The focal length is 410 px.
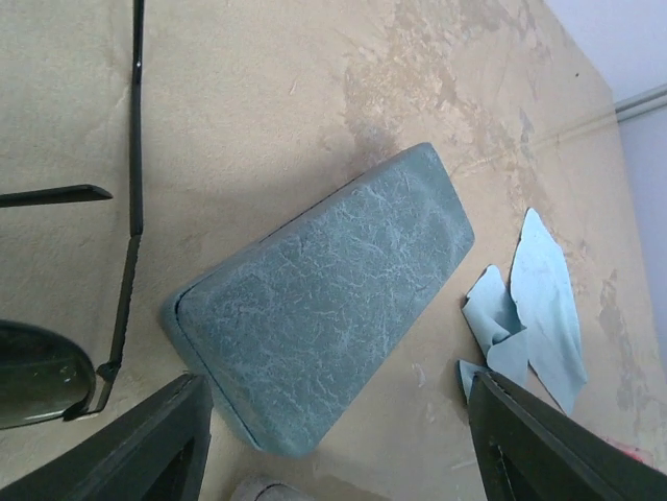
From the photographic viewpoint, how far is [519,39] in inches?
17.50

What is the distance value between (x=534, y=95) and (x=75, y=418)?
0.489 m

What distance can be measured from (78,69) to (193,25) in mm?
56

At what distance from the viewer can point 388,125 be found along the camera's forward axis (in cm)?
25.4

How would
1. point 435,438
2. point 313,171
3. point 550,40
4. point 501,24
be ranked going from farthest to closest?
point 550,40 → point 501,24 → point 435,438 → point 313,171

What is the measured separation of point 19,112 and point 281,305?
0.103 m

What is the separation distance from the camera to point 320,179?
0.681 ft

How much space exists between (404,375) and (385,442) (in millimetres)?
36

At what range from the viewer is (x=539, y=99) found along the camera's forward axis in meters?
0.448

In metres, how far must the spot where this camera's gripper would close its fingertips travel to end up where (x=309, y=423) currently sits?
0.047

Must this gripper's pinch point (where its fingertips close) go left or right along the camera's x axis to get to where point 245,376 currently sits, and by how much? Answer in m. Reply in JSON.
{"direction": "left", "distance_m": 0.028}

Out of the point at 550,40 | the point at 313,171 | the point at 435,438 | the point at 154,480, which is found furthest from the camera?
the point at 550,40

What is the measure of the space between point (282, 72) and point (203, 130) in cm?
6.0

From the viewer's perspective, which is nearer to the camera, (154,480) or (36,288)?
(154,480)

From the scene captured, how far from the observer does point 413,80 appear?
284 millimetres

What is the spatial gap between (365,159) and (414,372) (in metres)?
0.123

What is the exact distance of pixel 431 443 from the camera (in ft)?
0.739

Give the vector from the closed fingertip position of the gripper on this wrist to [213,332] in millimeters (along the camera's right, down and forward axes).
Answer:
(-37, -10, 25)

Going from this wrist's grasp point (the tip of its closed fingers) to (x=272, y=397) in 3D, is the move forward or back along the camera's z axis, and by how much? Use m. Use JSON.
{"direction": "forward", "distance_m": 0.032}

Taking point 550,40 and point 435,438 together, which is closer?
point 435,438

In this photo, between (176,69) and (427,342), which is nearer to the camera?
(176,69)

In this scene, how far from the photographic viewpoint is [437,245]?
0.203m

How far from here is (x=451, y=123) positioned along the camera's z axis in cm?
30.7

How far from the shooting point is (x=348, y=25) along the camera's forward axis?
9.73 inches

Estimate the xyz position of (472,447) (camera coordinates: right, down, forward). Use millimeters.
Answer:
(85, 120, 248)

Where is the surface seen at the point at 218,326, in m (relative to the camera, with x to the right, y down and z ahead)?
(-0.035, 0.022, 0.121)

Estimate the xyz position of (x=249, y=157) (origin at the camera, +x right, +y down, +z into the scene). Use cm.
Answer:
(-3.8, -4.2, 18.2)
